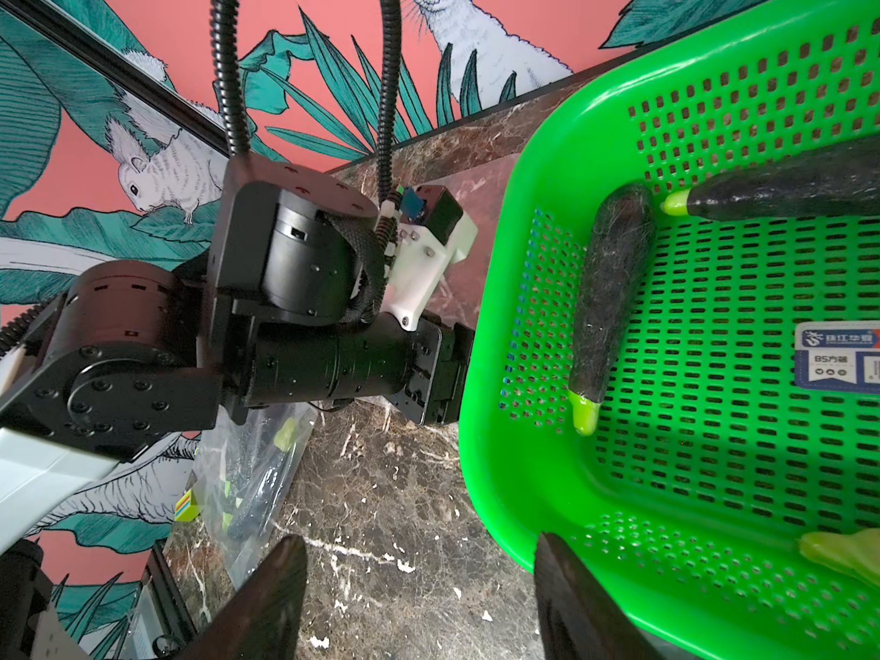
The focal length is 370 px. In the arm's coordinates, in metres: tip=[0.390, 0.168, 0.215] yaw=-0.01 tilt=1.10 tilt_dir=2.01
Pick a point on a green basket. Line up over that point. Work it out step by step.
Green basket: at (723, 461)
Where the gripper would land: (586, 548)
Gap right in the image ≈ 0.065 m
Gap up in the image ≈ 0.042 m
Image right, in the arm's axes = (cos(yaw), sin(yaw)) = (cos(-0.01), sin(-0.01)) = (1.000, -0.010)
Image up, in the arm's axes = (-sin(yaw), cos(yaw)) = (0.010, 1.000)
Move = gap right * image right + gap up * image up = 0.065 * (1.000, -0.010) + 0.042 * (0.010, 1.000) = (0.065, 0.041) m
Goal = tip + move = (0.390, 0.168) + (0.065, 0.041) = (0.455, 0.209) m
Length of the move = sqrt(0.065^2 + 0.041^2) = 0.077 m
Lined up before the move (within 0.02 m)? 0.077 >= 0.02, so no
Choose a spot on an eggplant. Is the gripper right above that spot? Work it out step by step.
Eggplant: at (624, 227)
Where the gripper would land: (586, 548)
Gap right in the image ≈ 0.053 m
Gap up in the image ≈ 0.178 m
Image right, in the arm's axes = (cos(yaw), sin(yaw)) = (cos(-0.01), sin(-0.01)) = (1.000, -0.010)
Image up, in the arm's axes = (-sin(yaw), cos(yaw)) = (0.010, 1.000)
Move = gap right * image right + gap up * image up = 0.053 * (1.000, -0.010) + 0.178 * (0.010, 1.000) = (0.055, 0.177) m
Goal = tip + move = (0.390, 0.168) + (0.055, 0.177) = (0.445, 0.345) m
Length of the move = sqrt(0.055^2 + 0.177^2) = 0.185 m
Lined up (within 0.02 m)? 0.185 >= 0.02, so no
